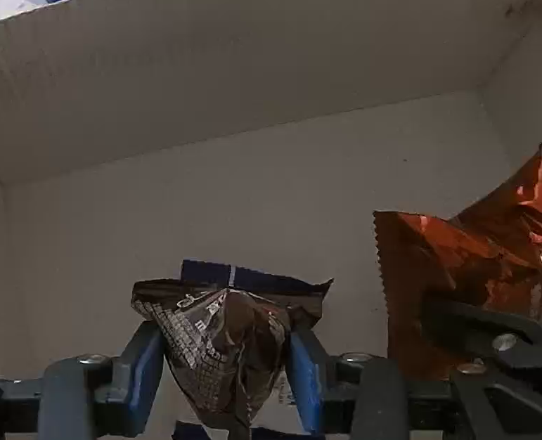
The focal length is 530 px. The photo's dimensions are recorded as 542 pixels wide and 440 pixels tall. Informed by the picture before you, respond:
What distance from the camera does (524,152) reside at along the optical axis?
0.875 feet

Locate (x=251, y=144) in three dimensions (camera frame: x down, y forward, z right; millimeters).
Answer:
(-38, 261, -10)

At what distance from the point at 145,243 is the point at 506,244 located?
15.6 centimetres

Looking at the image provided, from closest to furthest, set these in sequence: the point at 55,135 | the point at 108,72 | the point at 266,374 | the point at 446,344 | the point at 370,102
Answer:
the point at 266,374
the point at 446,344
the point at 108,72
the point at 55,135
the point at 370,102

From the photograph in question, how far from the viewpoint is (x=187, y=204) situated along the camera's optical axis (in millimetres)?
247

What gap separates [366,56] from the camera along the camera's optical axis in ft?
0.760

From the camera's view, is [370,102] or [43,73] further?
[370,102]

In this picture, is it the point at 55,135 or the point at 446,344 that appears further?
the point at 55,135

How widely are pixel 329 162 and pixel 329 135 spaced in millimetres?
15

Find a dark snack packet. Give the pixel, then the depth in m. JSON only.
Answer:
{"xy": [221, 344], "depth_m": 0.134}

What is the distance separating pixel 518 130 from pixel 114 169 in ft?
0.709

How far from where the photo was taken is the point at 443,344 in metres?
0.169

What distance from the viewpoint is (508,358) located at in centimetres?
12.8

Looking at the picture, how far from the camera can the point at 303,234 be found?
0.824ft

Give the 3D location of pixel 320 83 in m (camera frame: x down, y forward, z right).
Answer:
(-0.064, 0.242, 0.024)

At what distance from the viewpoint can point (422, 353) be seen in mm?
183

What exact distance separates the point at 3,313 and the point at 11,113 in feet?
0.262

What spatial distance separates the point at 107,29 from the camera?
0.169 m

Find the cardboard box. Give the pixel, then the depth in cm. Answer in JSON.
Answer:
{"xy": [229, 69], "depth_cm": 21.2}
